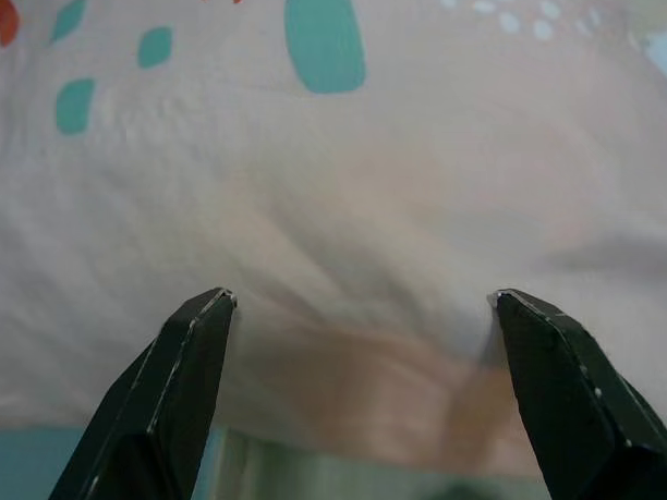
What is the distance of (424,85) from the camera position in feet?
0.396

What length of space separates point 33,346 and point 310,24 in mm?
155

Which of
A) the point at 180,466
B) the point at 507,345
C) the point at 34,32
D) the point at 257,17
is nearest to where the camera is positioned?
the point at 180,466

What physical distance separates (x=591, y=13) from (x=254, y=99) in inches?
4.22

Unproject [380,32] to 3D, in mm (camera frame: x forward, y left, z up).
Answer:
(128, -14, 63)

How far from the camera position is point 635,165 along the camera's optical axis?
11.9 centimetres

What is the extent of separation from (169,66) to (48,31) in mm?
86

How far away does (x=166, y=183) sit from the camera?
13.2cm

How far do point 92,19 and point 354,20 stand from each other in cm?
10.7

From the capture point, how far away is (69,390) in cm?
18.2

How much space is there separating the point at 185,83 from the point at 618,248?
0.131 m

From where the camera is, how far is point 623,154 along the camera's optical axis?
0.393 ft

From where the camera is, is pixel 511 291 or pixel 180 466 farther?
pixel 511 291

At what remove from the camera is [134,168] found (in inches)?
5.40

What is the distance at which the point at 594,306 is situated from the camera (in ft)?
0.371

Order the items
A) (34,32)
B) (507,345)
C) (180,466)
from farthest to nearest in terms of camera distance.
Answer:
(34,32) > (507,345) > (180,466)

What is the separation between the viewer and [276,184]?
0.392ft

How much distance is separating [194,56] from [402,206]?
8.3 cm

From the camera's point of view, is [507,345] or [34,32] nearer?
[507,345]

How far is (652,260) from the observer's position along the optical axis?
4.48 inches

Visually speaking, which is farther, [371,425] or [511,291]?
[371,425]

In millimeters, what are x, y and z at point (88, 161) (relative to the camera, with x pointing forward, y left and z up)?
(145, 80, 29)

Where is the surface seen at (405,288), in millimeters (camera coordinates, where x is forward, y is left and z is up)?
(113, -18, -10)
